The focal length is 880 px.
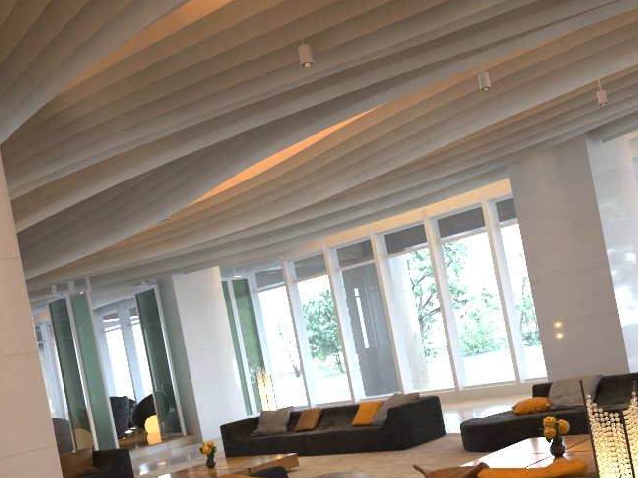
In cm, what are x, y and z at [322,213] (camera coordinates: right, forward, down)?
(6, 1372, -38)

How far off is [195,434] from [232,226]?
6156 mm

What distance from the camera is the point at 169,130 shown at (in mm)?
7426

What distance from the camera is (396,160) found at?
35.5ft

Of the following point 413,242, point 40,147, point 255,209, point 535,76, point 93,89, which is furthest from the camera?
point 413,242

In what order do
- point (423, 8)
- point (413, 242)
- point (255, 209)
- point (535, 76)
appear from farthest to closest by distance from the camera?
point (413, 242) → point (255, 209) → point (535, 76) → point (423, 8)

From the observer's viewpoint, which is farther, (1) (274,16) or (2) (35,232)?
(2) (35,232)

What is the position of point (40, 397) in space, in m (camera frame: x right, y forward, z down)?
(-1.81, 5.73, 1.03)

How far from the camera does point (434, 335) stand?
16876 mm

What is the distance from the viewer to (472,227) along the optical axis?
1613 cm

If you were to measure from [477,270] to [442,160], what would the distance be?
4.57m

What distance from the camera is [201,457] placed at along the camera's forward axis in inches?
586

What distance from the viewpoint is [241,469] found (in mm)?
10606

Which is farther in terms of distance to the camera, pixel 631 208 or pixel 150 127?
pixel 631 208

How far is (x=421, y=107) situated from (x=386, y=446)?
442 centimetres

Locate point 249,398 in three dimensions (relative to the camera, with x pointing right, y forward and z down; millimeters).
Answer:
(-1562, 19570, 3565)

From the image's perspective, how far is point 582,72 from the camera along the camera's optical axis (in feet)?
27.6

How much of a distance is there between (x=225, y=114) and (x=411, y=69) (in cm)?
180

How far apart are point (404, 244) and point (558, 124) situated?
278 inches

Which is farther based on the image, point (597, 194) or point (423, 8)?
point (597, 194)

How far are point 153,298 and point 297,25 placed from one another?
12.9 metres

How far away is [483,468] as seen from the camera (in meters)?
5.27

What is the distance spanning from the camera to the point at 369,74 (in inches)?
278
